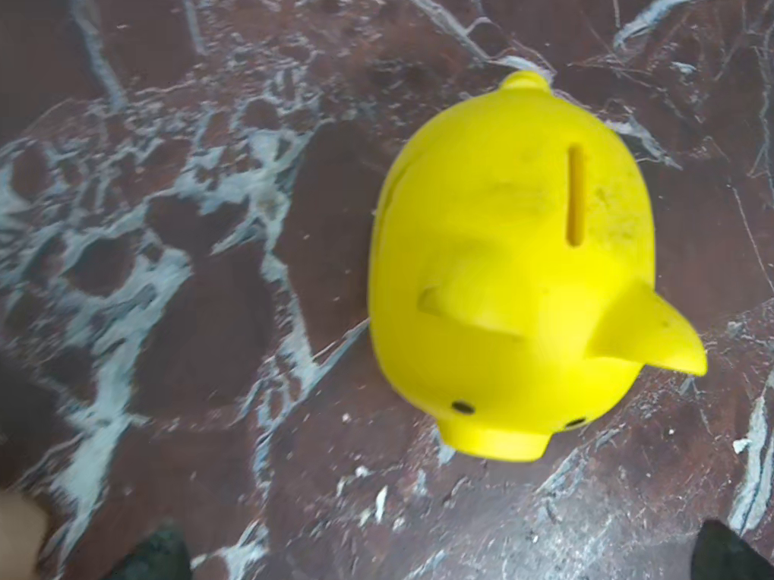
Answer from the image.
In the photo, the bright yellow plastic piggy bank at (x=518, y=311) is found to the right of the gripper.
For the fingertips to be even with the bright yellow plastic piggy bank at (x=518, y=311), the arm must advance 5.0 centimeters.
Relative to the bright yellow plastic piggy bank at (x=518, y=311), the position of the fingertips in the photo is lower.
